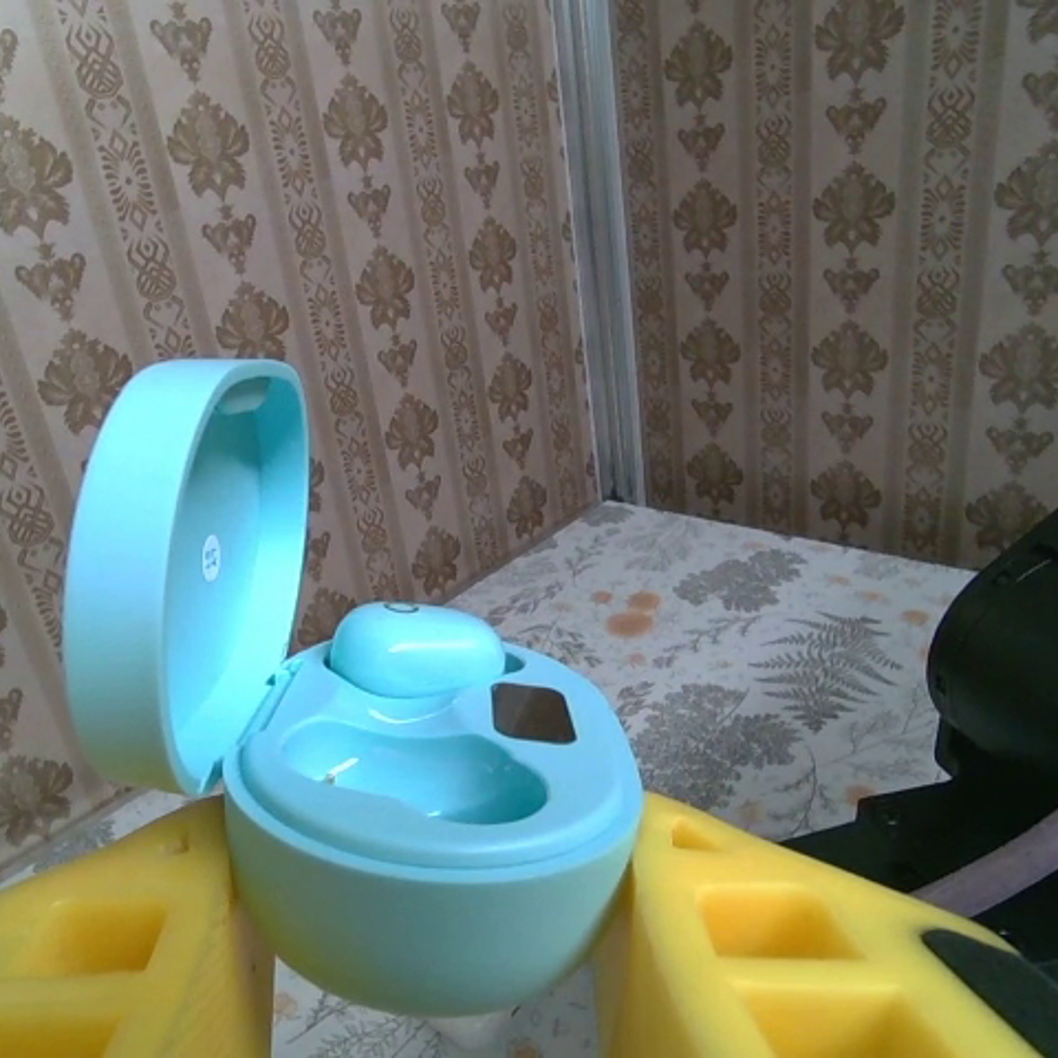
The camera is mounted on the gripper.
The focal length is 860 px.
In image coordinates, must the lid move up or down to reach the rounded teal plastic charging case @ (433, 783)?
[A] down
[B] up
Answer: A
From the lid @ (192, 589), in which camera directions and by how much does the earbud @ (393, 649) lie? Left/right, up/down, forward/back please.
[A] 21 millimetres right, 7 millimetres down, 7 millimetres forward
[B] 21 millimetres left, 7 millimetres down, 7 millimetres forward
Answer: A
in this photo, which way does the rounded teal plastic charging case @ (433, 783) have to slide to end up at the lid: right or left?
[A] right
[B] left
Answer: B
